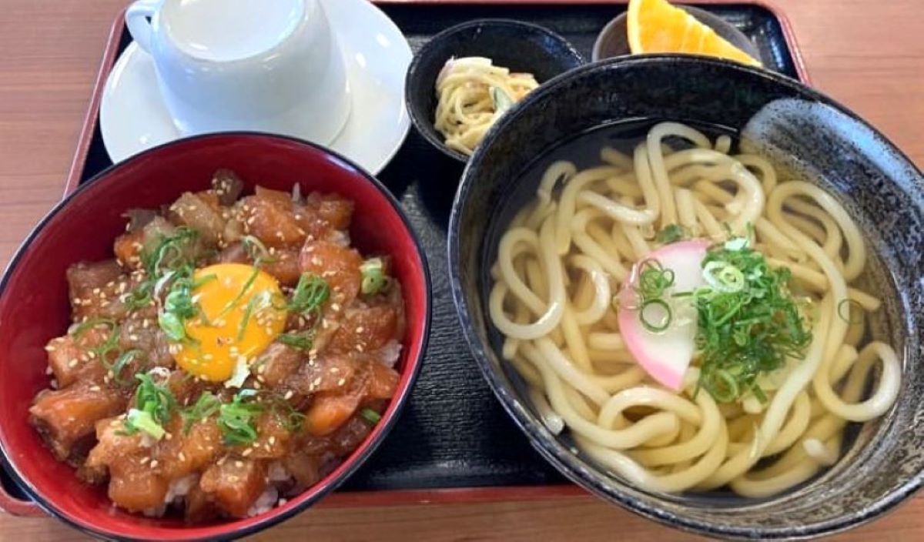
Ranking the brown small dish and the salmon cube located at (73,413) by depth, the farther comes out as the brown small dish.
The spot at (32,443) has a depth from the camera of twenty inches.
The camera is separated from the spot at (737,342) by twenty-one inches.
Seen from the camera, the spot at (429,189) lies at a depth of twenty-five inches.
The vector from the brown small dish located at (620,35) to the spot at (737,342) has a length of nine inches.
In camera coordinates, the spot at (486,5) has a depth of twenty-eight inches.
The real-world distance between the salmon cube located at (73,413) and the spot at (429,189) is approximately nine inches.
